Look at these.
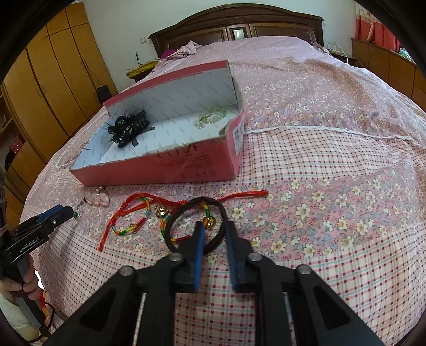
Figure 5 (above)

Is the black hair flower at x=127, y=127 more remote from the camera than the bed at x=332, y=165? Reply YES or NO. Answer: YES
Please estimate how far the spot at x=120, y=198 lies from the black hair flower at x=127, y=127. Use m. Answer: About 0.145 metres apart.
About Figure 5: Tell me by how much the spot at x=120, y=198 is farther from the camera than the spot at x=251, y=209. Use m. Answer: Roughly 0.050 metres.
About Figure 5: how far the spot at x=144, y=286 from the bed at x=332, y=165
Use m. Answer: 0.184 metres or so.
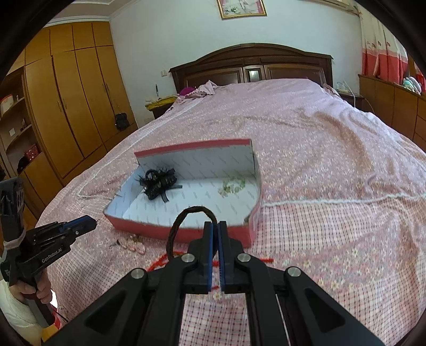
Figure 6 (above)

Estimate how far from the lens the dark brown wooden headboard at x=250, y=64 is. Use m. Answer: Maybe 1.505 metres.
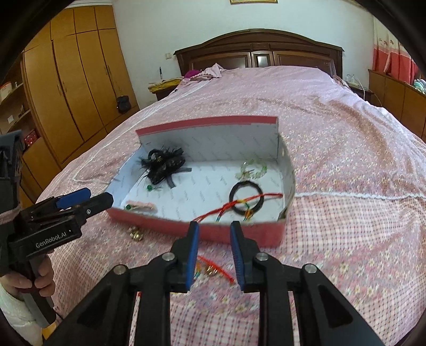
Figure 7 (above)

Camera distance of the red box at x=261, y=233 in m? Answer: Its depth is about 0.147 metres.
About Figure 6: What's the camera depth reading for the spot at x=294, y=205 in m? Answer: Somewhere near 0.236 metres.
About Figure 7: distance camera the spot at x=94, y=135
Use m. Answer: It's about 1.555 metres away.
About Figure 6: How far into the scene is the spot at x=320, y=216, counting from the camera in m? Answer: Looks like 0.205 metres.
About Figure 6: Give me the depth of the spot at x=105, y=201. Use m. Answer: Somewhere near 0.368 metres.
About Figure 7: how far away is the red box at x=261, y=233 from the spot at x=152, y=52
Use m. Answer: About 2.499 metres.
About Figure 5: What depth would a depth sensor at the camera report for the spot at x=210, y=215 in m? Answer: Roughly 0.138 metres from the viewpoint.
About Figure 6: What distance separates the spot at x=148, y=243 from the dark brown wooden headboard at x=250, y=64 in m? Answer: I'd say 2.043 metres.
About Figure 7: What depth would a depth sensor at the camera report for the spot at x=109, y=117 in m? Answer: Its depth is about 1.724 metres.
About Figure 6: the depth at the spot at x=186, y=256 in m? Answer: 0.076 metres or so.
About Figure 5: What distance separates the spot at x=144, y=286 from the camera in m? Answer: I'd estimate 0.061 metres.
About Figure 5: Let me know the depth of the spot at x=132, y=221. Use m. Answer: Looks like 0.154 metres.
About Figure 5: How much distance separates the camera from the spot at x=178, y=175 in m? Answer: Estimated at 0.160 metres.
